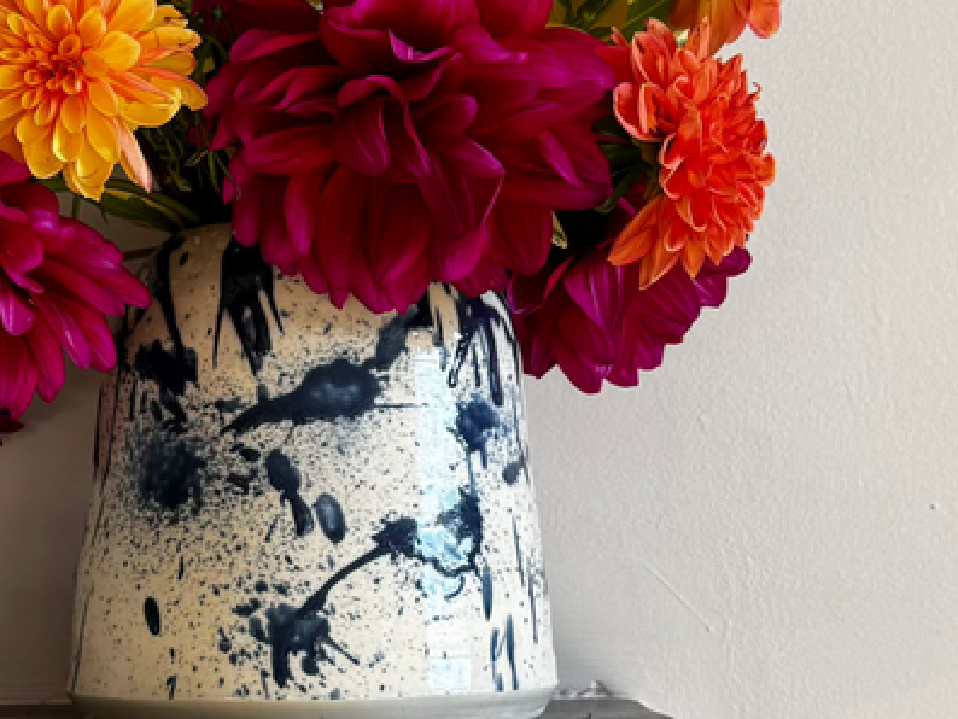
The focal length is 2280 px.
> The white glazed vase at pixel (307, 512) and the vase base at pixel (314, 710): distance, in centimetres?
6.3 centimeters.
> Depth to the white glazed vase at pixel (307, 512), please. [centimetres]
74.6 centimeters.
